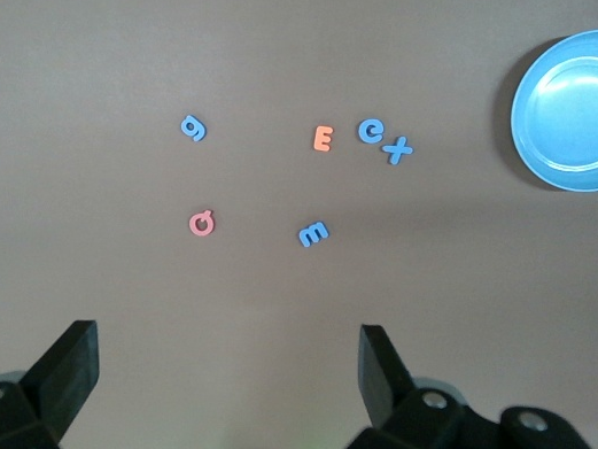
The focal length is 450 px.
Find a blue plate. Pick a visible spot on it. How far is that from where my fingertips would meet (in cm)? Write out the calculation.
Where the fingertips would meet: pixel (229, 346), depth ≈ 16.4 cm
Blue plate: pixel (566, 113), depth ≈ 56.6 cm
Forward = object depth - fingertip depth = 56.6 - 16.4 = 40.2 cm
Right of the fingertips ≈ 40.7 cm
Down from the fingertips ≈ -14.6 cm
Distance = √(forward² + right² + down²) = √(40.2² + 40.7² + (-14.6)²) = 59.0 cm
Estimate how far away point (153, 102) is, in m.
0.599
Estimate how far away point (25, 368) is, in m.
0.678
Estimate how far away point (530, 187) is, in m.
0.590
